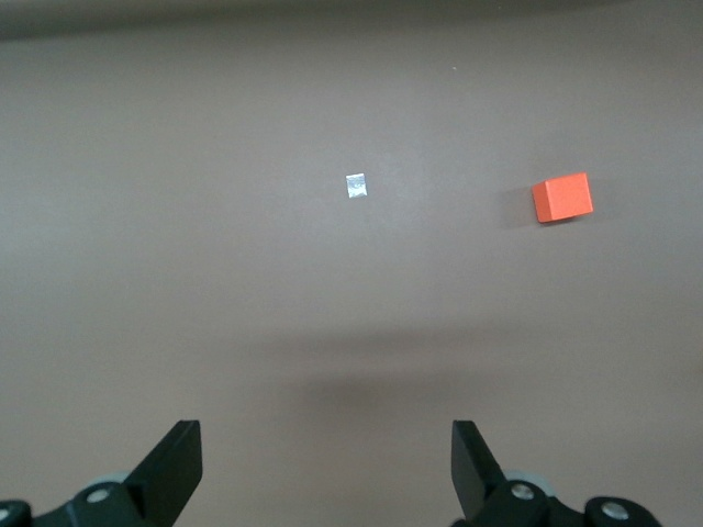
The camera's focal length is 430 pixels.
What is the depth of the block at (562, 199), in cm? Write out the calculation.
True size ≈ 5.0 cm
Edge pixels: (558, 176), (566, 217)
Size in pixels = √((566 − 558)² + (217 − 176)²) = 42 px
Distance from the camera = focal length × true size ÷ size in pixels = 430 × 5.0 ÷ 42 = 51.2 cm
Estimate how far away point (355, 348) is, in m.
0.573
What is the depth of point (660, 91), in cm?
53.2
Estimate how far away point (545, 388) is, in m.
0.559
